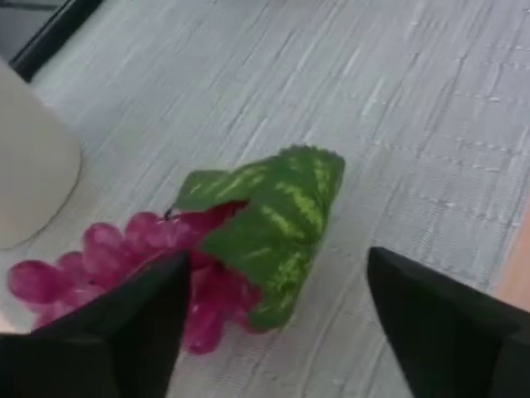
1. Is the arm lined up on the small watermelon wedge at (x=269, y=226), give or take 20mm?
Yes.
